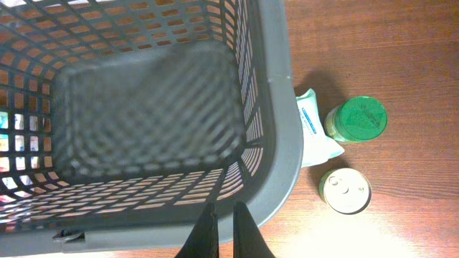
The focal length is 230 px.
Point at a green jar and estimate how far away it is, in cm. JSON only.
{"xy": [356, 121], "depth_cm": 33.7}
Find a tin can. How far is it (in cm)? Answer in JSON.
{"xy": [345, 187], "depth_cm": 37.6}
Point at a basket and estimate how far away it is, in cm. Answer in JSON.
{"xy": [150, 125], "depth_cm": 42.6}
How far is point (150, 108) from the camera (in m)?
0.429
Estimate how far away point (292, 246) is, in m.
0.404
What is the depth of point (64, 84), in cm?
44.7
